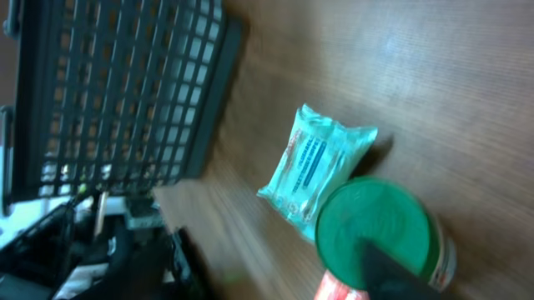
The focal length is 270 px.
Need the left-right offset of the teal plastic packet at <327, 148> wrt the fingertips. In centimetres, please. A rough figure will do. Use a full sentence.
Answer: Taken left-right from the claw, the teal plastic packet at <327, 148> is located 6cm right.
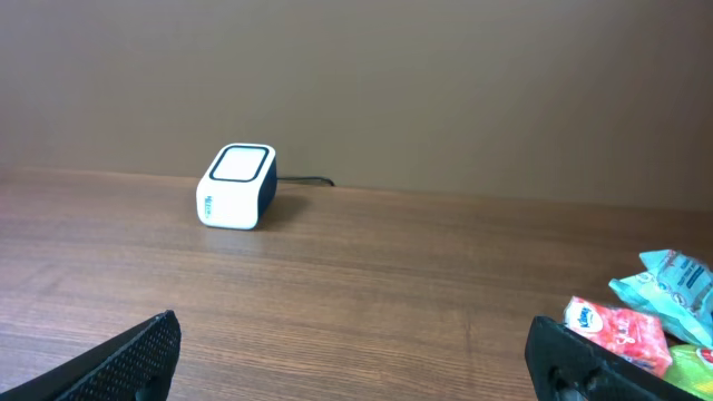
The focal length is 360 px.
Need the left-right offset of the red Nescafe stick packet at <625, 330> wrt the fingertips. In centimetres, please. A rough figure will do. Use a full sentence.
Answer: Taken left-right from the claw, the red Nescafe stick packet at <625, 330> is located 23cm right.
